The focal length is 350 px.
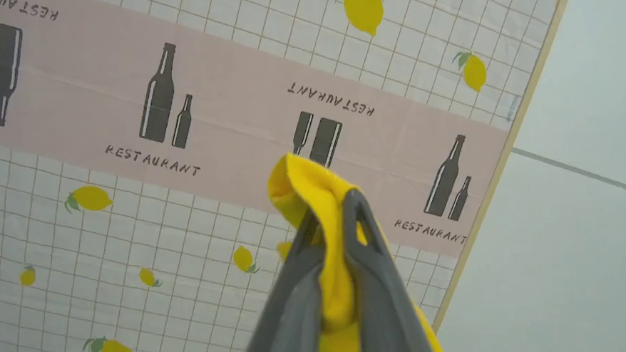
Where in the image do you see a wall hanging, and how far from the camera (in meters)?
(83, 148), 0.636 meters

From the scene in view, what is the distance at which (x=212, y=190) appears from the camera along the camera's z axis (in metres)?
0.679

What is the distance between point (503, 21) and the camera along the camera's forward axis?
2.159 feet

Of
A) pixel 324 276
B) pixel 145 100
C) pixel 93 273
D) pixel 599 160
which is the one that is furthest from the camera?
pixel 599 160

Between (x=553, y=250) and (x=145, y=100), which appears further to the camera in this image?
(x=553, y=250)

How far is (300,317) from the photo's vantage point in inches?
2.57

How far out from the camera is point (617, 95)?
35.28 inches

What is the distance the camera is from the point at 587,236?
0.990 m

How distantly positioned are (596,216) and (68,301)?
1.365 meters

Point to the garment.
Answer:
[336, 290]

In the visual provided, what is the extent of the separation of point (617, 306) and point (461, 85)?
1001 mm

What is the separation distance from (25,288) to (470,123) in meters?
0.955

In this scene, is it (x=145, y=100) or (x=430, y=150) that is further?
(x=430, y=150)

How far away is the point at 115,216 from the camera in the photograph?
2.205ft

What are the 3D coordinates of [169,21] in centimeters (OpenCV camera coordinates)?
(-24.6, -26.7, 59.9)

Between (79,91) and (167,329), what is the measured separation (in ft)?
1.645

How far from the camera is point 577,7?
82.5 cm

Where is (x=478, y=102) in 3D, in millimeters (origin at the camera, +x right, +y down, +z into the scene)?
(335, -151, 691)

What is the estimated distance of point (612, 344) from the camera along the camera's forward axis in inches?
43.38
